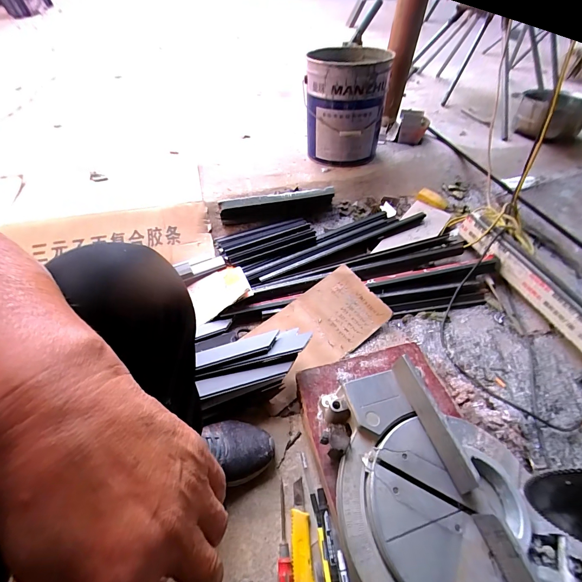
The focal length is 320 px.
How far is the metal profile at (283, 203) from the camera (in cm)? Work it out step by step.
Endpoints: (219, 214), (332, 199)
Physical size ~ 36.3 cm
Size in the image = sqrt((332 - 219)**2 + (214 - 199)**2) = 114 px
Depth = focal length * physical size / size in the image = 320 * 36.3 / 114 = 101.9 cm
